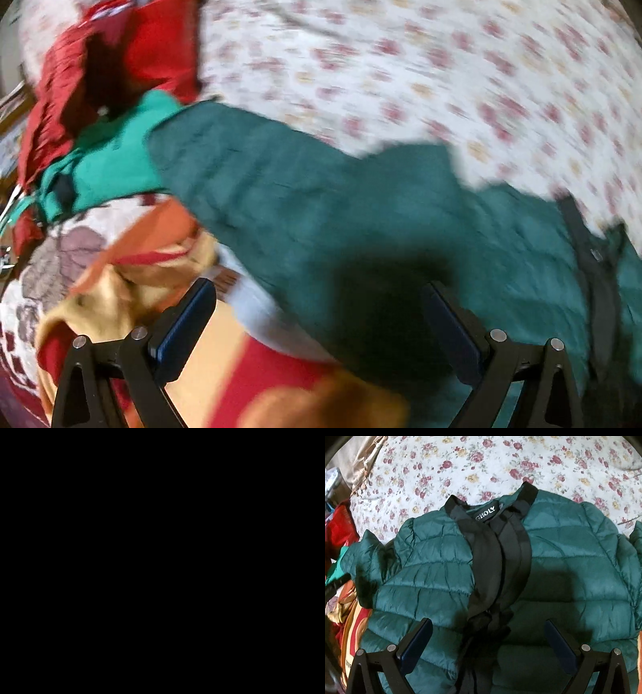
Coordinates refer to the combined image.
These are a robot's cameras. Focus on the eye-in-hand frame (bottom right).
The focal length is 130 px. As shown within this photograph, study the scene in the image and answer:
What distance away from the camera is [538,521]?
17.5cm

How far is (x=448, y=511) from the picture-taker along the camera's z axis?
0.769ft

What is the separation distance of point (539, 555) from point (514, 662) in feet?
0.411

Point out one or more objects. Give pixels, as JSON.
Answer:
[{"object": "floral sheet", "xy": [485, 462]}]

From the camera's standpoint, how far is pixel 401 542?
0.257 m

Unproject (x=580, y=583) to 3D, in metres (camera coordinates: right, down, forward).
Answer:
(0.110, 0.017, 0.119)

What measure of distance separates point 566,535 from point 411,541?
0.928 ft

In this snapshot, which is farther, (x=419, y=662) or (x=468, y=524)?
(x=468, y=524)

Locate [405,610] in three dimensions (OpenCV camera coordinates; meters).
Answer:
(-0.118, 0.064, 0.164)

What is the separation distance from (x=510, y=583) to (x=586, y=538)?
12.0cm

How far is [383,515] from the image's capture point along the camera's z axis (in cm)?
35.3

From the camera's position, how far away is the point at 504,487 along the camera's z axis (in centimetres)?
24.2

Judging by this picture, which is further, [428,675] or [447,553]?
[447,553]

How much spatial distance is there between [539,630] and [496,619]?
0.157 ft

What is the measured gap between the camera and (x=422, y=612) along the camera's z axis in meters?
0.158

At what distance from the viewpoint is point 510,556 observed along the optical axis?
16.3cm

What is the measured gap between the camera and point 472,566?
0.181 m

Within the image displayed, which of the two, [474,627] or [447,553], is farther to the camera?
[447,553]
